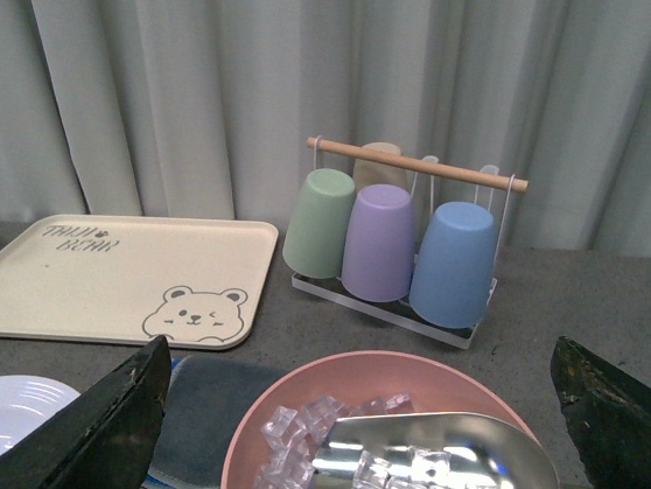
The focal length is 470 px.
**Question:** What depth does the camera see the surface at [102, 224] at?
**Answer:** About 729mm

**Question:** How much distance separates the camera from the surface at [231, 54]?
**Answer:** About 604mm

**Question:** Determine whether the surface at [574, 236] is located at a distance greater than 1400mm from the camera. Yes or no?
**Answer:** No

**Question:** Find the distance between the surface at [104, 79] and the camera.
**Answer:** About 617mm

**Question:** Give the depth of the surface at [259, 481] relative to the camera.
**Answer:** About 306mm

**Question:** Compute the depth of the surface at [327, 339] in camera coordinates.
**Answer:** About 522mm

